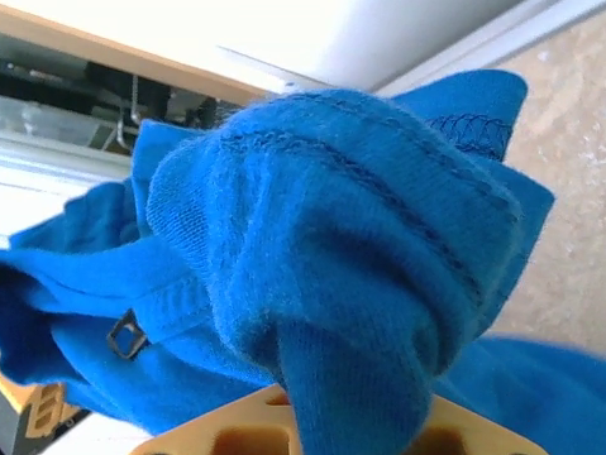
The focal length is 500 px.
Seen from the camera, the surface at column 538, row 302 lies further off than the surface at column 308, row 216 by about 9.7 inches.
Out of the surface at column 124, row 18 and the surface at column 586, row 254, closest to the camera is the surface at column 586, row 254.
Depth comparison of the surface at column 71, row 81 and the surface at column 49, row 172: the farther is the surface at column 71, row 81.
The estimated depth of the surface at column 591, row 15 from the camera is 12.6 inches.
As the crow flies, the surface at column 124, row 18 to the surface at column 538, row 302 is 19.9 inches.
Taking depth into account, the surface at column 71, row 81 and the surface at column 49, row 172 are 127.3 inches apart.
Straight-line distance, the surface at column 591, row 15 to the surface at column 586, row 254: 6.5 inches.
